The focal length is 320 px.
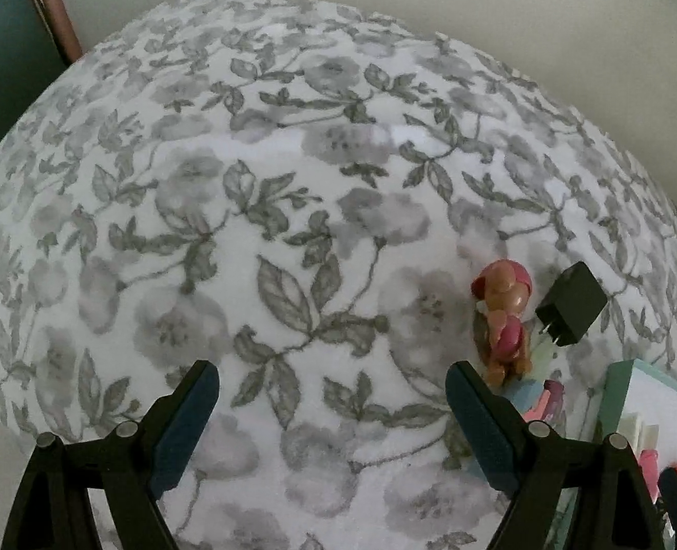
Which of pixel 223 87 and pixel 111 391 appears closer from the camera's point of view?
pixel 111 391

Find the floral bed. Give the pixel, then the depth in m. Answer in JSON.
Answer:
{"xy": [280, 182], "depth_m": 0.218}

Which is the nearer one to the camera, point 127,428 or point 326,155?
point 127,428

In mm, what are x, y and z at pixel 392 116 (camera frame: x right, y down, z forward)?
(49, -140, 252)

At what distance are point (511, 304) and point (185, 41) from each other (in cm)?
47.7

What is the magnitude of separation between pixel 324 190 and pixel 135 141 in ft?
0.643

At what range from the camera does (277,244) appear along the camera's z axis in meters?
0.204

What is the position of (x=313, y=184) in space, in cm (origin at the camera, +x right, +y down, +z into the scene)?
(-1.8, -6.5, 22.1)

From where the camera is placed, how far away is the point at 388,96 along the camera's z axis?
0.857 ft

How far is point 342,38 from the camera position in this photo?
0.984 ft

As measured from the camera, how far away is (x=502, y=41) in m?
0.303

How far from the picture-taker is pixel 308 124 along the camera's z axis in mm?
231

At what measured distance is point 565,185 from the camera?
0.776 feet

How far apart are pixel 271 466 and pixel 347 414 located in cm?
5.6

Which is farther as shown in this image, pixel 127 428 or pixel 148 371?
pixel 148 371

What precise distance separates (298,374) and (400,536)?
0.127 meters

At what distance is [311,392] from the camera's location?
0.174 metres

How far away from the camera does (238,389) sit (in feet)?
0.566
